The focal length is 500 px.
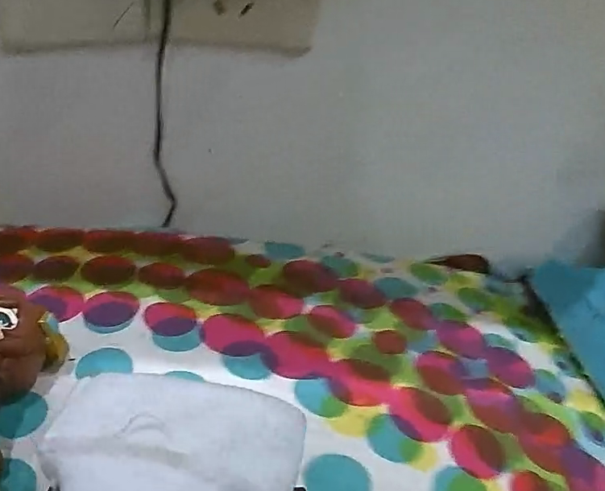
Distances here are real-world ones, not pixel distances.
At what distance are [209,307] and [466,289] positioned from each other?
16.1 centimetres

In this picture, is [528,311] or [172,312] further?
[528,311]

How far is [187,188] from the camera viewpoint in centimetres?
29.2

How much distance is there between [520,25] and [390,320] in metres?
0.194

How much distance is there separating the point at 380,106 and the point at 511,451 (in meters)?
0.190

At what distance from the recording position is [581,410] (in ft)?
0.726

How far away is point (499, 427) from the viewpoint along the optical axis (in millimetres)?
200

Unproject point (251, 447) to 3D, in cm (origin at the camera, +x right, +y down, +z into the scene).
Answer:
(-1.0, 4.2, 9.7)

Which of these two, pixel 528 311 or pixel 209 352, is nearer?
pixel 209 352

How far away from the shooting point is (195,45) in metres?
0.251

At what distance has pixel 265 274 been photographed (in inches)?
10.67

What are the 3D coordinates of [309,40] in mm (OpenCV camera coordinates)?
(10, -112, 256)

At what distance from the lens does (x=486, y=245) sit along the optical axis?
324 mm

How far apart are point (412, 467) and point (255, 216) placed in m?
0.180

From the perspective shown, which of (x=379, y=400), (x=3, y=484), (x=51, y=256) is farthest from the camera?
(x=51, y=256)

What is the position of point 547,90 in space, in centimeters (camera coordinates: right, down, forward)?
(15.6, -10.4, 27.5)

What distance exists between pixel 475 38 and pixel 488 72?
2.1 cm

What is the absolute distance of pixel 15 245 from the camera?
26.3 centimetres

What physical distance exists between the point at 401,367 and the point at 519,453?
68 mm

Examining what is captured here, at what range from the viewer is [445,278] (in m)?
0.304

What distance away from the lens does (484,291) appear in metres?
0.302

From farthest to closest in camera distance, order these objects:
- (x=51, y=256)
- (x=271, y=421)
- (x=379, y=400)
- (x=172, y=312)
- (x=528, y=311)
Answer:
(x=528, y=311) > (x=51, y=256) > (x=172, y=312) > (x=379, y=400) > (x=271, y=421)

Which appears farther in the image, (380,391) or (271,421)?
(380,391)
